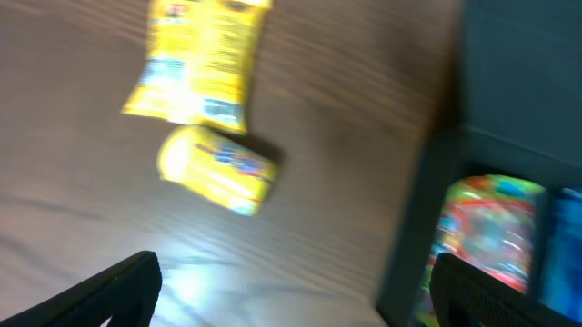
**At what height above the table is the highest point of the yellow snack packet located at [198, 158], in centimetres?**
5.4

